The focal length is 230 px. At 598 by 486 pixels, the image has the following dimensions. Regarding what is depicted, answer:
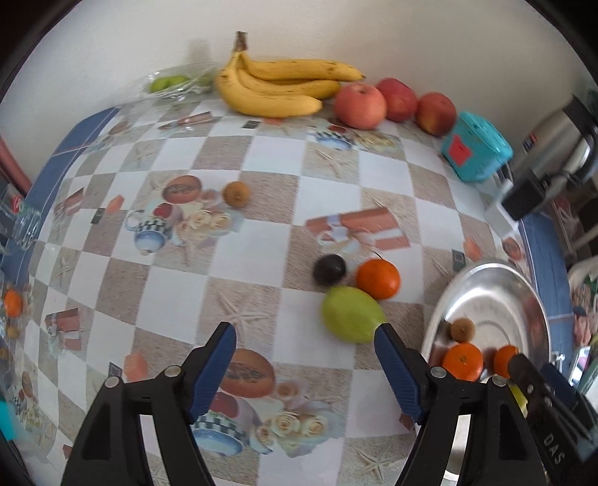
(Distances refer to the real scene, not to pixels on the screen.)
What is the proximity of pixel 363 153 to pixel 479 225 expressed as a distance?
0.181m

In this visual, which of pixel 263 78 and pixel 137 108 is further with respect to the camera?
pixel 137 108

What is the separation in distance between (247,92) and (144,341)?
331mm

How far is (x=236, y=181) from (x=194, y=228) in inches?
2.41

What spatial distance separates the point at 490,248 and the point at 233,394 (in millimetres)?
329

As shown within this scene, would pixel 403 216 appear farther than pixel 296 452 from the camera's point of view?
Yes

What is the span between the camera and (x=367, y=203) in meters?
0.228

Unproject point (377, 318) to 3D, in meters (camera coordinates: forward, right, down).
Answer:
(0.155, 0.053, 0.039)

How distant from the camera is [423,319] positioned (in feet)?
0.616

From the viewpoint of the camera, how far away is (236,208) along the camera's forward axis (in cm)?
21.7

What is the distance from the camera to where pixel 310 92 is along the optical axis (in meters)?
0.266

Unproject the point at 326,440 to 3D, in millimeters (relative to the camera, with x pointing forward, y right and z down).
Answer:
(145, 19, 143)

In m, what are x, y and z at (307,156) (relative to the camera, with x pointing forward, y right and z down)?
(0.247, 0.006, -0.125)

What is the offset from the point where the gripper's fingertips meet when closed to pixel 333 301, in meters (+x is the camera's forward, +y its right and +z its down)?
(0.028, 0.022, -0.008)

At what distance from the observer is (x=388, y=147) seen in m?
0.267

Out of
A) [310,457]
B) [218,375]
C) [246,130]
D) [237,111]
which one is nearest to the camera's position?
[218,375]

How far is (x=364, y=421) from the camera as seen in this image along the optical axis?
0.152 metres

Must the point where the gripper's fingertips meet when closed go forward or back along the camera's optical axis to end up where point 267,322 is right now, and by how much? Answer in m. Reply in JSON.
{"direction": "forward", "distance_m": 0.050}

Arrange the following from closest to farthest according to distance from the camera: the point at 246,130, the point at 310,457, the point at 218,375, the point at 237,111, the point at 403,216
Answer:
1. the point at 218,375
2. the point at 310,457
3. the point at 403,216
4. the point at 246,130
5. the point at 237,111

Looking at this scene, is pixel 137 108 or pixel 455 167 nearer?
pixel 455 167

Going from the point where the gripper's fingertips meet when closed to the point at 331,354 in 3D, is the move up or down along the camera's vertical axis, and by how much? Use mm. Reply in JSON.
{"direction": "down", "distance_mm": 38}

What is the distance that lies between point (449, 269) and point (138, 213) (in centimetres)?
35.0

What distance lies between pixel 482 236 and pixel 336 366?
242 millimetres

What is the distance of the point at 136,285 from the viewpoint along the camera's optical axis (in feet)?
0.595

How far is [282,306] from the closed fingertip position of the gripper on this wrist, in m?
0.058

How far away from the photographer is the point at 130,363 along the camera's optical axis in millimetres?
153

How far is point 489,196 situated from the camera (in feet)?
0.858
